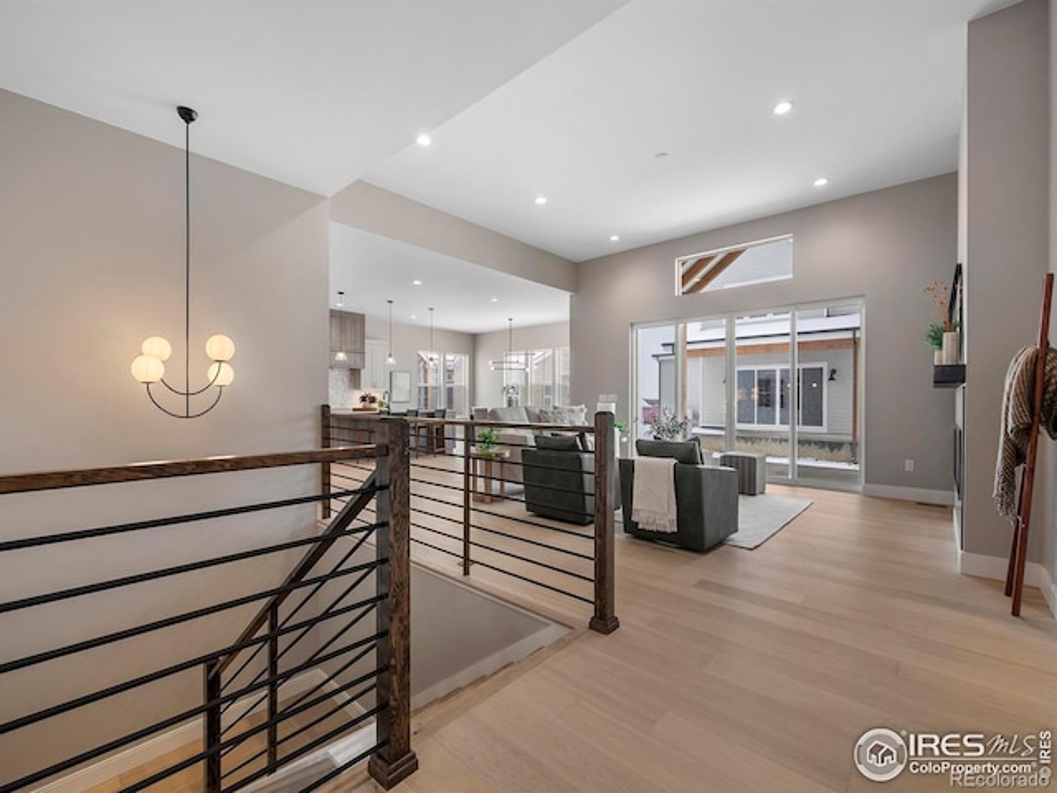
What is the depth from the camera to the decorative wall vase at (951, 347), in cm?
357.2
